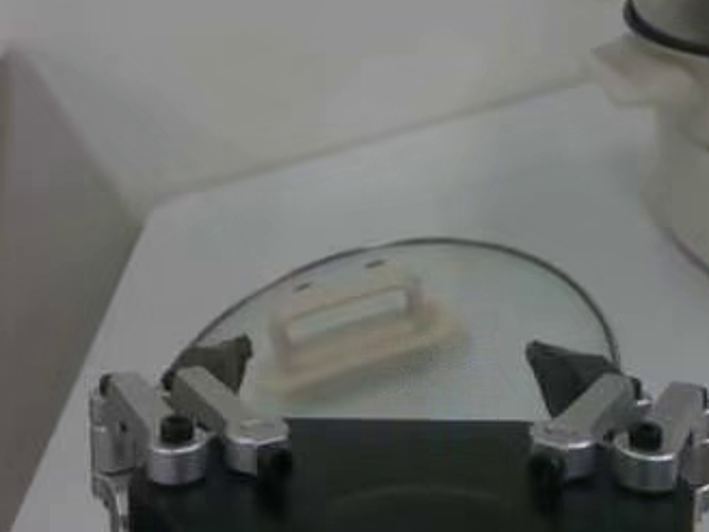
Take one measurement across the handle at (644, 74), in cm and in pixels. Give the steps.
Physical span ≈ 3.3 cm
Edges: (625, 104), (658, 54)
Span in pixels = √((658 - 625)² + (104 - 54)²) = 60 px
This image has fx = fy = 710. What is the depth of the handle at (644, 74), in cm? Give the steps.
Depth = focal length × physical span / span in pixels = 710 × 3.3 / 60 = 39.0 cm
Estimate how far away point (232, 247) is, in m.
0.600
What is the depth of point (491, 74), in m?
0.707
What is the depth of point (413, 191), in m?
0.608
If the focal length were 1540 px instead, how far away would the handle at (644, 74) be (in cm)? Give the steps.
Depth = focal length × physical span / span in pixels = 1540 × 3.3 / 60 = 84.7 cm
